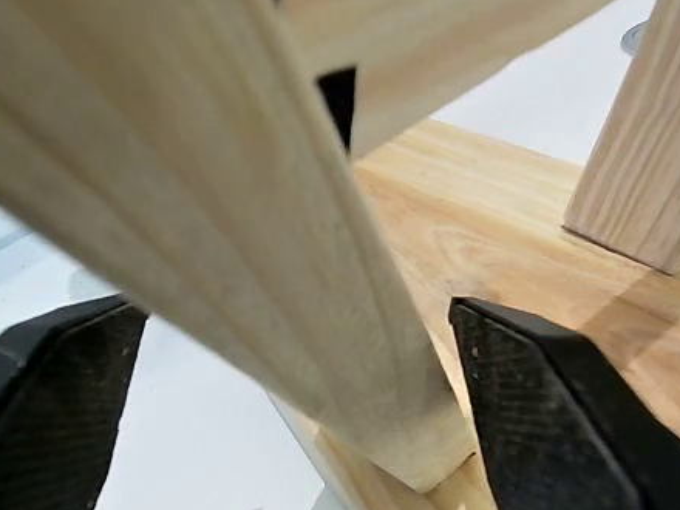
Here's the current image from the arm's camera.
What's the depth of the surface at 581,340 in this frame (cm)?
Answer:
7.6
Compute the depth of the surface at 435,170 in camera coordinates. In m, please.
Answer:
0.249
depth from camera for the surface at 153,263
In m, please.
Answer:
0.050
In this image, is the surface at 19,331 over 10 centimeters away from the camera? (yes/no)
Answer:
No
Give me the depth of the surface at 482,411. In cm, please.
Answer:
9.4
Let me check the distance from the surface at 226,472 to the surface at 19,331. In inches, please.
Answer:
4.5
